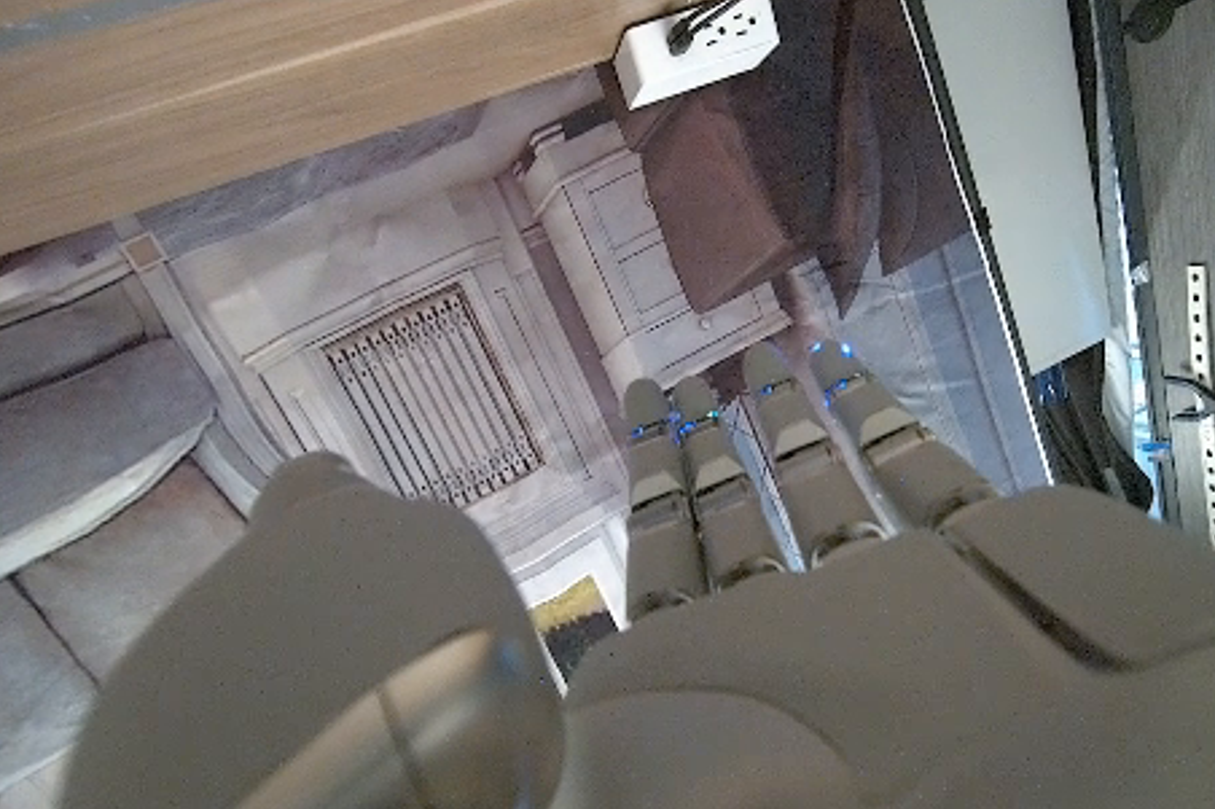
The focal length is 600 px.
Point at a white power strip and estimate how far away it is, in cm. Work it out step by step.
Position in the image: (737, 38)
Endpoints: (619, 71), (776, 23)
Apparent span = sqrt((776 - 619)^2 + (71 - 23)^2) = 164 px
Actual span: about 15.1 cm
Depth = focal length * actual span / apparent span = 600 * 15.1 / 164 = 55.2 cm
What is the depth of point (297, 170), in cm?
53.7
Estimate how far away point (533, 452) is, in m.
0.619
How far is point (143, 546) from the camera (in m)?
0.548
